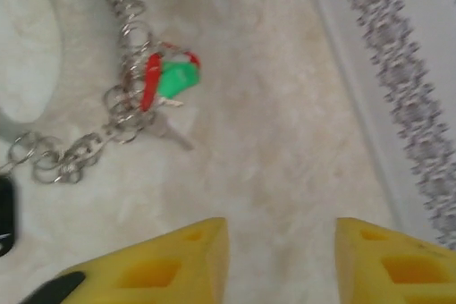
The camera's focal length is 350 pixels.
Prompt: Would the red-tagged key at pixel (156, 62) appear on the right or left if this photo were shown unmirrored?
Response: Left.

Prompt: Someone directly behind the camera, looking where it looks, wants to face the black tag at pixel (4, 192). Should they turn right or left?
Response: Left.

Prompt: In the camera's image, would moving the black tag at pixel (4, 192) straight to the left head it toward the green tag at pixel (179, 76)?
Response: No.

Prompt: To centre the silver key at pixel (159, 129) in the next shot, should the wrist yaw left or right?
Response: Left.

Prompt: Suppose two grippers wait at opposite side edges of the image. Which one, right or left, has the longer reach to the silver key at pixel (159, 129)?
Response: Right.

